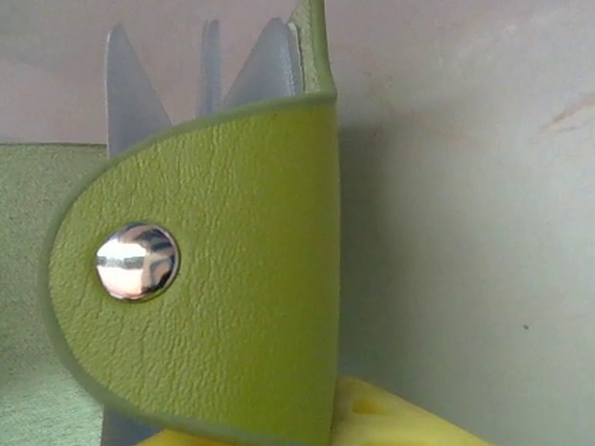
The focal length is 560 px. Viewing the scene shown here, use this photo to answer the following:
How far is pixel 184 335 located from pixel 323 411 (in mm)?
20

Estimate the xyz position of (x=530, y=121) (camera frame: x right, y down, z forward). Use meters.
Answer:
(0.043, -0.019, 0.101)

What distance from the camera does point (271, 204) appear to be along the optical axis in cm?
7.1

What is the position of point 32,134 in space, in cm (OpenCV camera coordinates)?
(-12.5, -4.2, 26.4)

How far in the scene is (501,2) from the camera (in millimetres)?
107

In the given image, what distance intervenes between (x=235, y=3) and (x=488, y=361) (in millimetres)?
122

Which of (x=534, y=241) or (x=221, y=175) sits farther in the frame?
(x=534, y=241)

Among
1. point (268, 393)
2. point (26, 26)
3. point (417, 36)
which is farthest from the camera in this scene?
point (26, 26)

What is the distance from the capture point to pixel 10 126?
0.934 ft

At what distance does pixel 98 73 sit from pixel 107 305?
7.07 inches

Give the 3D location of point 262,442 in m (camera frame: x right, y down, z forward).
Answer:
(-0.004, 0.026, 0.066)

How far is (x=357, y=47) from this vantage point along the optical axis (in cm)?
13.1

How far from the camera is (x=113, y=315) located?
66mm

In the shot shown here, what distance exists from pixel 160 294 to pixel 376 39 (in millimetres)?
86

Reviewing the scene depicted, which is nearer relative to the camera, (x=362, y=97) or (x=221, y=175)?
(x=221, y=175)

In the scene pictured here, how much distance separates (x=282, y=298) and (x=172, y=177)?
0.020 meters

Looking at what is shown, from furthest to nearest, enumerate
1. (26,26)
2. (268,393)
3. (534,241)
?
(26,26)
(534,241)
(268,393)

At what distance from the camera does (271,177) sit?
7.2cm

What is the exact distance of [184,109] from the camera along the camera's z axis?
0.585ft

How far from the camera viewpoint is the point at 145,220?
0.069 meters

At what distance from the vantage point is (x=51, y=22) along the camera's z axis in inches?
10.25

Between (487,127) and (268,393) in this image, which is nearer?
(268,393)

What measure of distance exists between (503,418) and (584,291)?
0.027m
